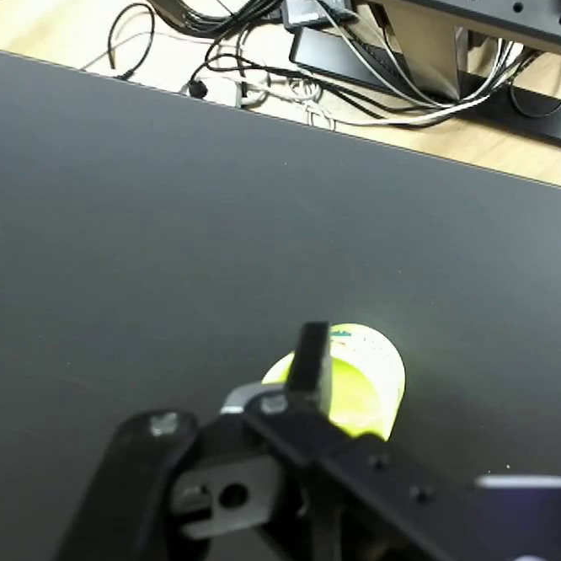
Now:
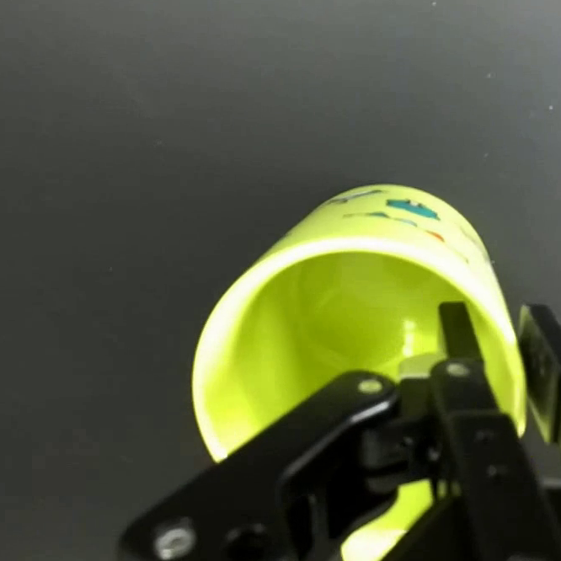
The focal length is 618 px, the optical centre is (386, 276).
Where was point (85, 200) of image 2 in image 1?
[190, 369]
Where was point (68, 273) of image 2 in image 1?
[187, 408]
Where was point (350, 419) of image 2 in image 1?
on the gripper
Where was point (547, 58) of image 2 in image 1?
[390, 249]
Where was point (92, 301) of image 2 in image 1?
[201, 421]
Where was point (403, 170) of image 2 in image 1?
[339, 316]
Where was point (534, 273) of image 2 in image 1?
[417, 351]
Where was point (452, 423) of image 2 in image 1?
on the gripper
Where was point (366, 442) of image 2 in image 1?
on the gripper
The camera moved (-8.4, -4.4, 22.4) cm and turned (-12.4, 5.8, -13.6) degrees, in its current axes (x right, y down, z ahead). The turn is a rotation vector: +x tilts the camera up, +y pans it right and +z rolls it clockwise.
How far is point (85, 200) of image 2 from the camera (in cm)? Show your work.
In image 1: (190, 369)
Lens distortion: small
With the camera's turn undone = (190, 369) rotated by (12.4, -5.8, 13.6) degrees = (118, 178)
Disparity in x = 118 - 85 = 33 px
Pixels from centre = 118 - 386 = -268 px
Depth = (focal length × move right - pixels from centre × move ahead) / disparity = (618 × (-8.4) - (-268) × 22.4) / 33 = (-5191.2 - (-6003.2)) / 33 = 812 / 33 = 24.6 cm
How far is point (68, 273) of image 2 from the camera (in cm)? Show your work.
In image 1: (187, 408)
Lens distortion: small
With the camera's turn undone = (187, 408) rotated by (12.4, -5.8, 13.6) degrees = (109, 217)
Disparity in y = 217 - 273 = -56 px
Pixels from centre = 217 - 276 = -59 px
Depth = (focal length × move down - pixels from centre × move ahead) / disparity = (618 × (-4.4) - (-59) × 22.4) / (-56) = (-2719.2 - (-1321.6)) / (-56) = -1397.6 / (-56) = 25.0 cm
